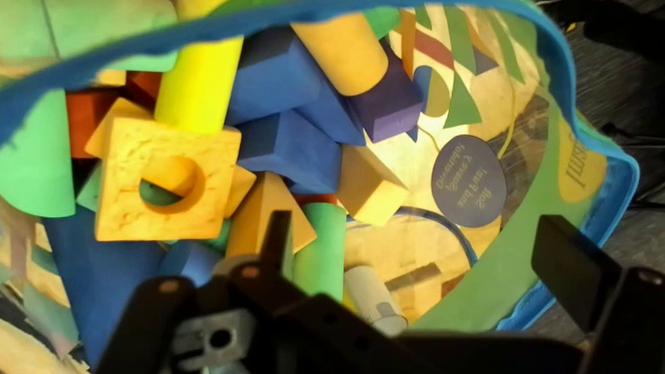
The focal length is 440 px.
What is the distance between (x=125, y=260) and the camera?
0.29 m

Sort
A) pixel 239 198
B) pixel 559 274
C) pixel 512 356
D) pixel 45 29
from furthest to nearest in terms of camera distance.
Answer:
1. pixel 239 198
2. pixel 45 29
3. pixel 559 274
4. pixel 512 356

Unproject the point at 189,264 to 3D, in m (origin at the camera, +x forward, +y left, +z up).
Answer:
(0.280, 0.090, -0.049)

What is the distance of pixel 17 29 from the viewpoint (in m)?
0.18

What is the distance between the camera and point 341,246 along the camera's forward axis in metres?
0.34

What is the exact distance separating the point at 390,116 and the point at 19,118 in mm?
240

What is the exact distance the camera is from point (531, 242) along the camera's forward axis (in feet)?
0.82

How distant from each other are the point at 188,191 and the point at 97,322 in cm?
9.4

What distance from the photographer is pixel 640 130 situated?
8.118ft

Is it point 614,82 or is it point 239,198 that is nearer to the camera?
point 239,198

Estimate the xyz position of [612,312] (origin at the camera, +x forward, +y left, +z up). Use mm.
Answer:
(93, -58, -26)

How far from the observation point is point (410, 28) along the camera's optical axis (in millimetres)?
293

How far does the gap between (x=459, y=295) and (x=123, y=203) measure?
21.4 cm

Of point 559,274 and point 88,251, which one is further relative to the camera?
point 88,251

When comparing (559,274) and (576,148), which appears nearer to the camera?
(559,274)

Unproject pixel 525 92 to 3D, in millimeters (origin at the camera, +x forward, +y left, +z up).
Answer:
(233, -102, 50)

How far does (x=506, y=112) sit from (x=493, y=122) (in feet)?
0.04

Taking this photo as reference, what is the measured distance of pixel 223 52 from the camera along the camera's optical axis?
0.782 ft

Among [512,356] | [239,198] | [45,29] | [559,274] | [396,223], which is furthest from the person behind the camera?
[396,223]

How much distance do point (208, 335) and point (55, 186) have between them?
0.20 meters

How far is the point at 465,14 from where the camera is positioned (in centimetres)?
24.4

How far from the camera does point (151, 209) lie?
27.1 cm

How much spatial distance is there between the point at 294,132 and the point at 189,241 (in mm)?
100
